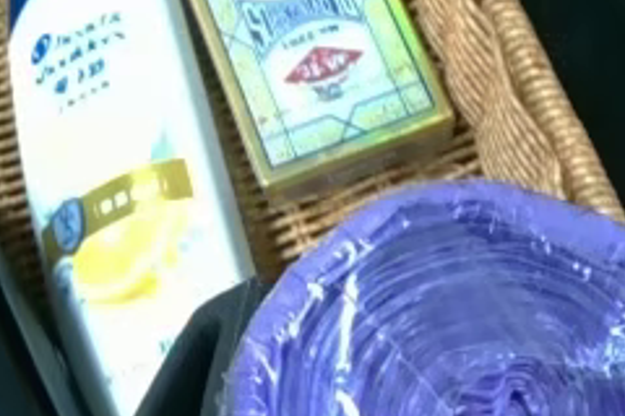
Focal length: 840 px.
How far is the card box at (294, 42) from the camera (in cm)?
27.0
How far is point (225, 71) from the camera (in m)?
0.27
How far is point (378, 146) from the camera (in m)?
0.26
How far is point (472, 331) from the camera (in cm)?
7.9
